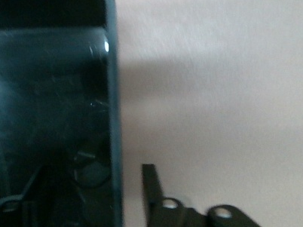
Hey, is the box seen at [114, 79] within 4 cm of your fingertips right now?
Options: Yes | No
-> No
